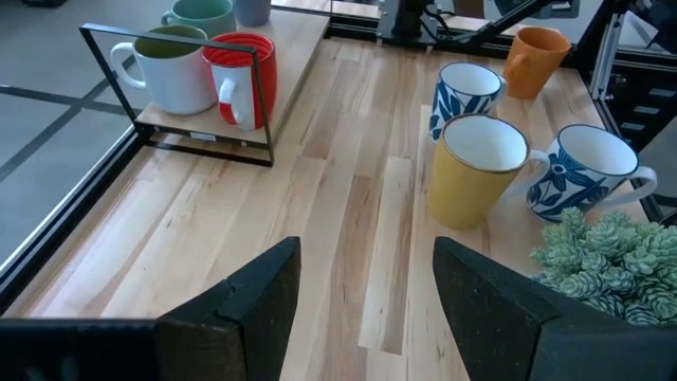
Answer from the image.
Which way should the gripper drift, right or left, to steer clear of the floral white mug at x=593, y=176?
left
Suppose the red mug at x=234, y=73 and the floral white mug at x=593, y=176 swapped positions. From the camera's view, which side of the red mug at x=234, y=73 would the floral white mug at x=593, y=176 sit on, right or left?
left
If I poke the red mug at x=234, y=73 on its left side, will it slide toward the centre of the photo?
yes
Suppose a hand presses on the camera-view left side of the yellow mug at x=482, y=151 and shoves it sideways; will the yellow mug at x=482, y=151 go away from the gripper or toward the gripper?
away from the gripper
Taking max over x of the image's centre point and the yellow mug at x=482, y=151, which would be picked, the centre or the object?
the object
